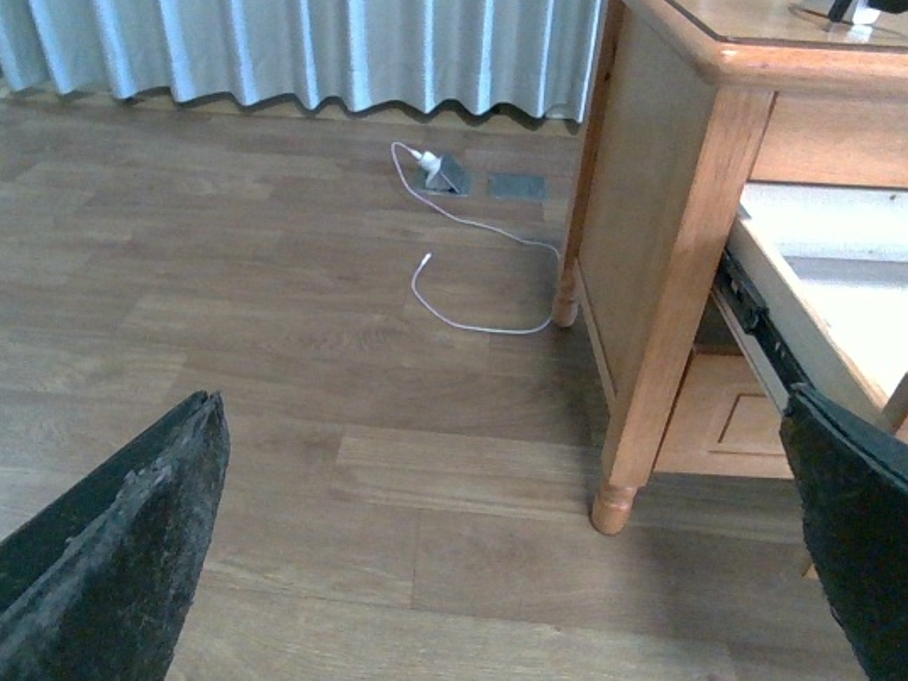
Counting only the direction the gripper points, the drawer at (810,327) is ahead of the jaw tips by 0.245 meters.
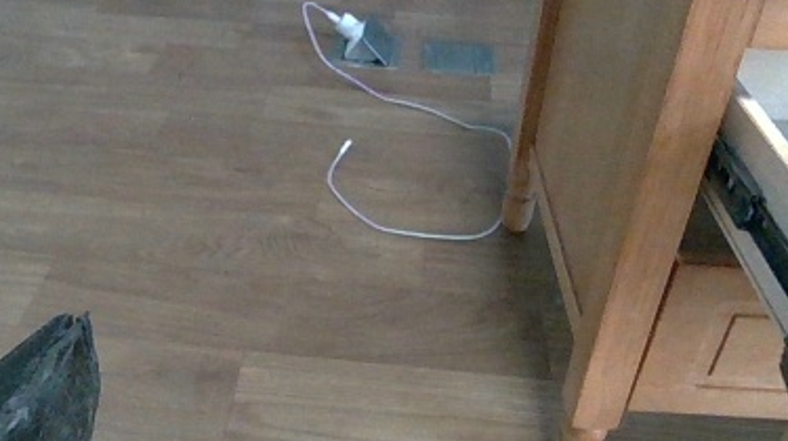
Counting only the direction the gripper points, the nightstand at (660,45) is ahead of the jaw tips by 0.381 meters.
